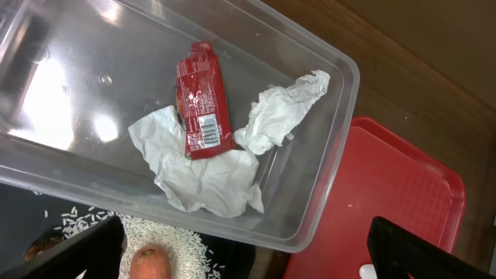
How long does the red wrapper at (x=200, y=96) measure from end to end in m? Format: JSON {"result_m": 0.109}
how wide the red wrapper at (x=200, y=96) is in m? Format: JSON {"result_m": 0.047}
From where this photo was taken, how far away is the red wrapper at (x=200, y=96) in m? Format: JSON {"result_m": 0.249}
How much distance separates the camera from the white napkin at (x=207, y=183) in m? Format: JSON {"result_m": 0.260}
